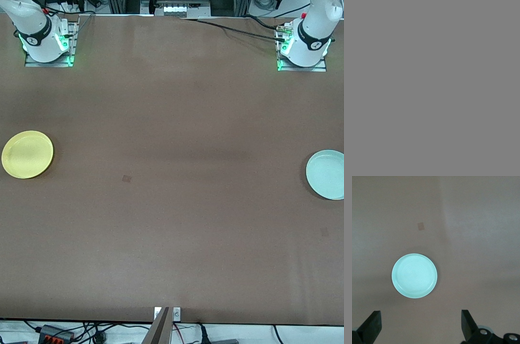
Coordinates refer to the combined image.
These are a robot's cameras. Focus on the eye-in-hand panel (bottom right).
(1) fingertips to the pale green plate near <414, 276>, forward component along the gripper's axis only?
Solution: Approximately 40 centimeters.
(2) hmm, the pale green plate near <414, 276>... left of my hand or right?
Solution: Left, judging by the image.
